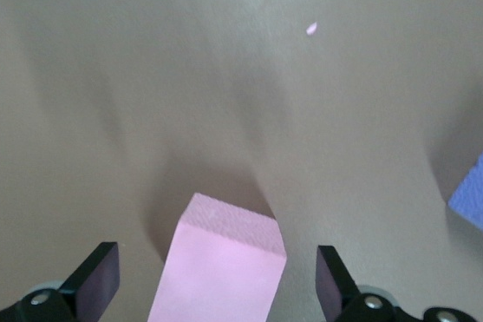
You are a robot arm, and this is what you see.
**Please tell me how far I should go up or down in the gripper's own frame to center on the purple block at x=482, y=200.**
2.0 centimetres up.

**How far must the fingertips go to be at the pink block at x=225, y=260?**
About 0.9 centimetres.

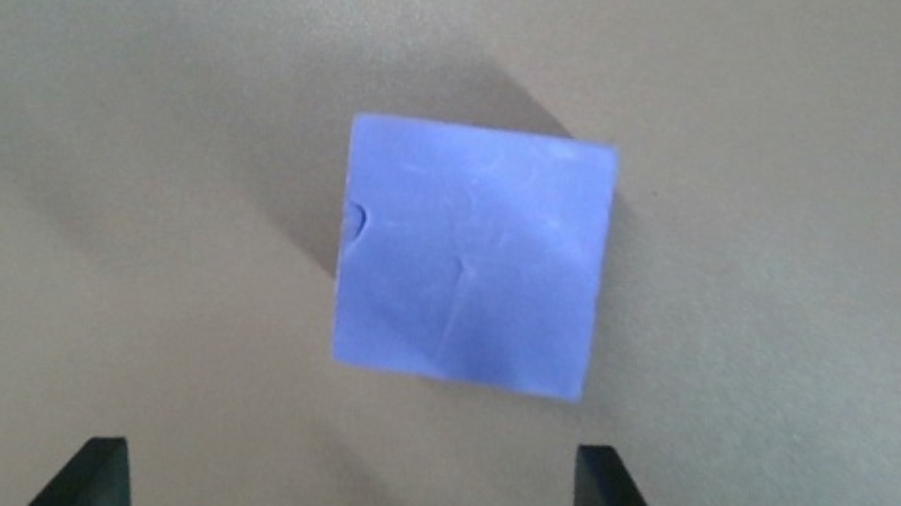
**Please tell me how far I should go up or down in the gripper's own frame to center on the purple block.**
5.4 centimetres up.

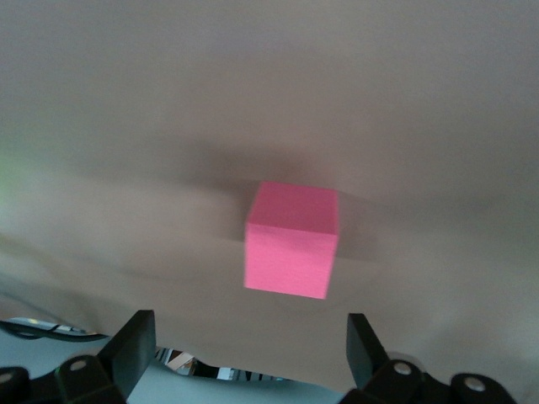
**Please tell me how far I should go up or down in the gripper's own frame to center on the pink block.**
4.8 centimetres up.

